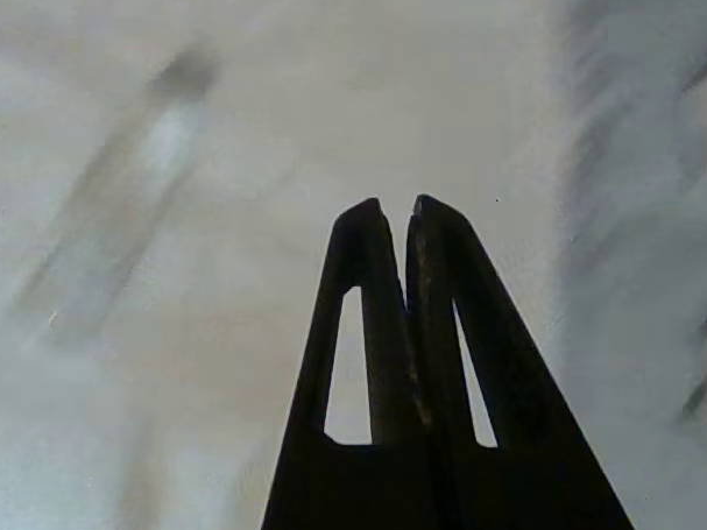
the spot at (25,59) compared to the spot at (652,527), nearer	the spot at (652,527)
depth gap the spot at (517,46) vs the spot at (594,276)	18.1 centimeters
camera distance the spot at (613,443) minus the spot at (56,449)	-23.2 centimeters
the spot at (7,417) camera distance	60.7 centimeters
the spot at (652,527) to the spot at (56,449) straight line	44.9 centimeters
